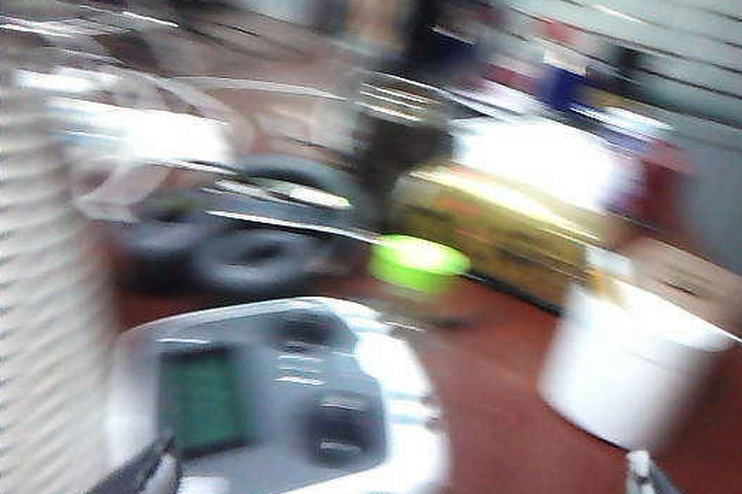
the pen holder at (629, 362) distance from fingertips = 14 inches
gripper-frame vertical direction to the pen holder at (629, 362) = down
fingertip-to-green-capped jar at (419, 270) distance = 15 inches
